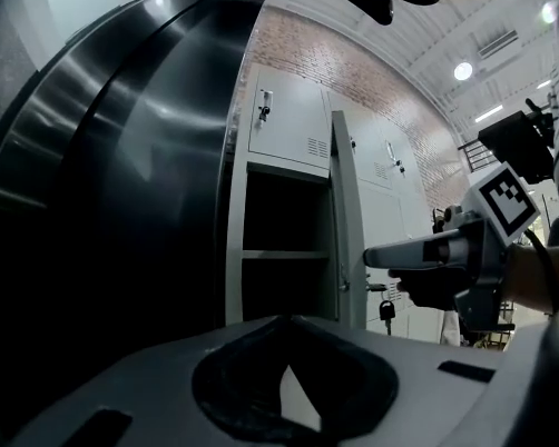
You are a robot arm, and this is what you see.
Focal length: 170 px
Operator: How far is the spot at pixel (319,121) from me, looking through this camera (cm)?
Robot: 52.1
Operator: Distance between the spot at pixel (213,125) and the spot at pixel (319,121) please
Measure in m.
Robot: 0.449
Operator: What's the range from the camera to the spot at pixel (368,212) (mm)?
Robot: 492
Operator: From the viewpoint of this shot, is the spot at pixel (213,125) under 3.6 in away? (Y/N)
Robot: N
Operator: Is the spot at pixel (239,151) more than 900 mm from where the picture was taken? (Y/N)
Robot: N
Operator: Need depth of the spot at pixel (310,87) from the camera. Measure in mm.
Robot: 565
